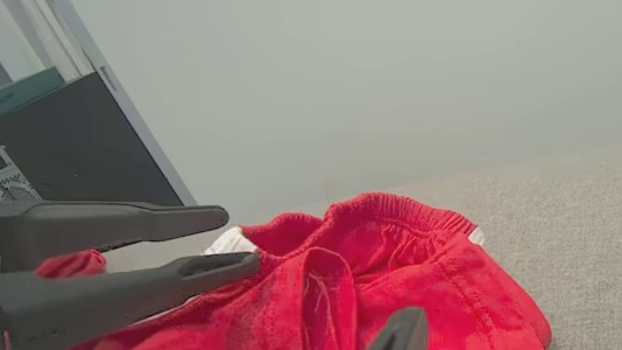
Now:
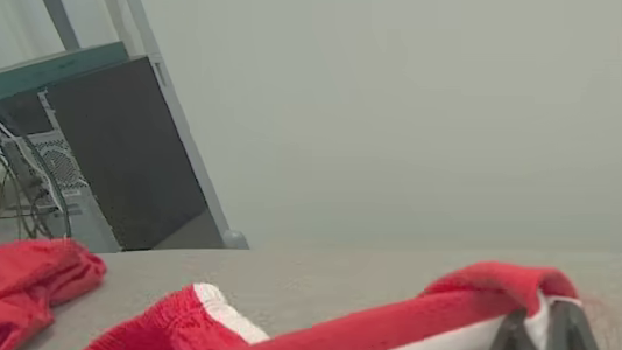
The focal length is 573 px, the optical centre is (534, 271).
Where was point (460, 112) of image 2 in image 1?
[412, 59]
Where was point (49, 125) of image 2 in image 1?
[3, 161]
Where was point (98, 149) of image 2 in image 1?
[56, 178]
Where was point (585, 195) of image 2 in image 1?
[548, 119]
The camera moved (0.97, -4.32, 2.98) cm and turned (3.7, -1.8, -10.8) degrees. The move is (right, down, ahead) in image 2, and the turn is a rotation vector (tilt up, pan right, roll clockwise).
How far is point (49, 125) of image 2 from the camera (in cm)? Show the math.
Same point in image 1: (3, 161)
Lens distortion: too large to triangulate
Estimated depth ~ 120.9 cm
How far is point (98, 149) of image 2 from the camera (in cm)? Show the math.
Same point in image 1: (56, 178)
Lens distortion: too large to triangulate
Estimated depth ~ 133.6 cm
